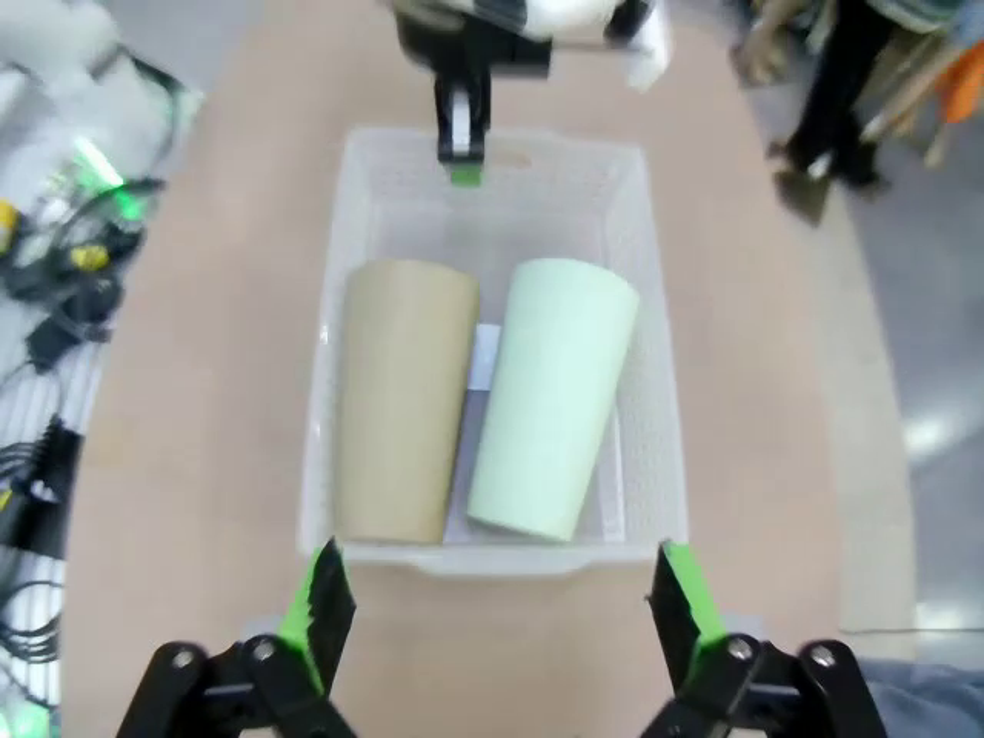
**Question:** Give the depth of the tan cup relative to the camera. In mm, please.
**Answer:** 305

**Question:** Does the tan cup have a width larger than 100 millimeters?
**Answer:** no

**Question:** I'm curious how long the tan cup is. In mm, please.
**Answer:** 155

